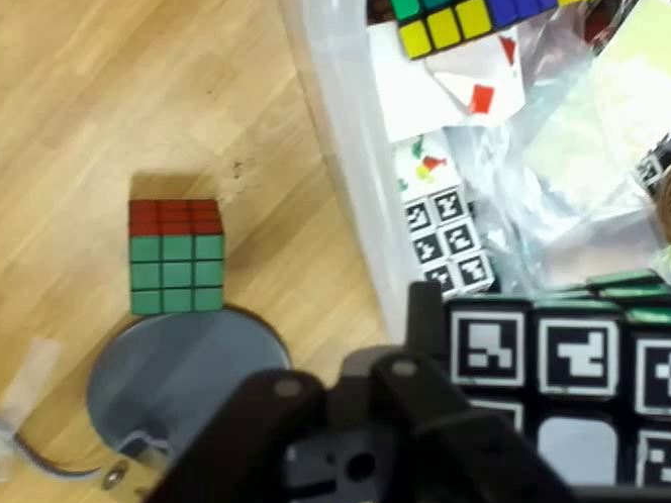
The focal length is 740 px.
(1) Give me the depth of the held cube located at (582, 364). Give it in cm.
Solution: 13.6
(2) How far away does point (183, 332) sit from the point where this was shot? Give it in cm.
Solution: 55.8
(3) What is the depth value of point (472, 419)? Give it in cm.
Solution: 10.0
